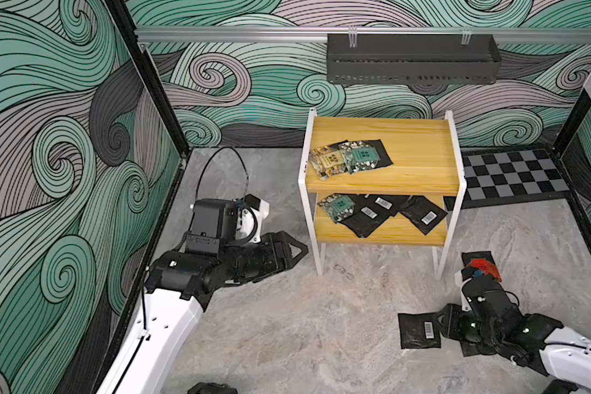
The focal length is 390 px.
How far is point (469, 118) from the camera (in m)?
1.207
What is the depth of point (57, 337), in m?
0.745
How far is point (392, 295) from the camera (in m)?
0.931
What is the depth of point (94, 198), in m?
0.855
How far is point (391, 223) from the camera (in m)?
0.865
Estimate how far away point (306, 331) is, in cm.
87.7
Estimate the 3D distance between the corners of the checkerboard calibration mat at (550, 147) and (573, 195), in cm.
16.3
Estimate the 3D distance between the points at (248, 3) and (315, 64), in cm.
22.1
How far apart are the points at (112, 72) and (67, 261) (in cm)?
43.9
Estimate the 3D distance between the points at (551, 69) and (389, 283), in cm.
72.1
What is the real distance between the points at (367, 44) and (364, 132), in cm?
28.9
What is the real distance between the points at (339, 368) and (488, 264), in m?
0.435
